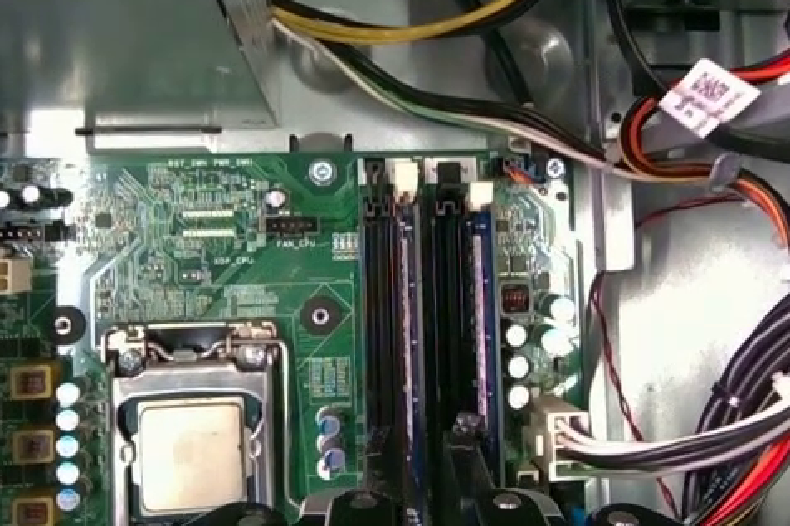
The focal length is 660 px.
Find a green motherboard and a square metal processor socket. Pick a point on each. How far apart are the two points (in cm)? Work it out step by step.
Green motherboard: pixel (65, 316), depth ≈ 19.1 cm
Square metal processor socket: pixel (191, 438), depth ≈ 18.7 cm
Difference across the image ≈ 5.1 cm
Depth difference = 19.1 − 18.7 = 0.4 cm
Straight-line distance = √(difference across the image² + depth difference²) = √(5.1² + 0.4²) = 5.1 cm
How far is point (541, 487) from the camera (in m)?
0.18
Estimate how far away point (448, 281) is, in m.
0.19
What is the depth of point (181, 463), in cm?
18.7
